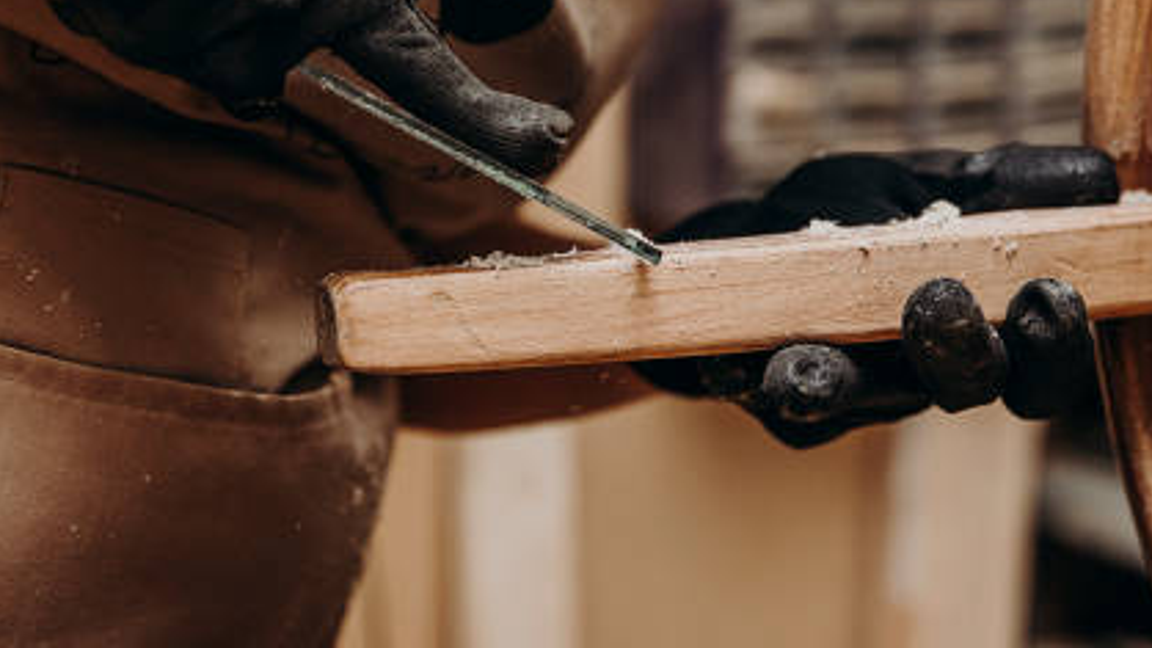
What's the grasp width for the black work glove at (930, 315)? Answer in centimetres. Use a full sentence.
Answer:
Width-wise, the black work glove at (930, 315) comes in at 9.6 centimeters.
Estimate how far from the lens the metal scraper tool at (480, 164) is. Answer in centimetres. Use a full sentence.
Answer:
The image puts the metal scraper tool at (480, 164) at a depth of 82.2 centimeters.
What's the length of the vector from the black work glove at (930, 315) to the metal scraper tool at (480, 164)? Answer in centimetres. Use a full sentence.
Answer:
In the real scene, the black work glove at (930, 315) and the metal scraper tool at (480, 164) are separated by 16.5 centimeters, point to point.
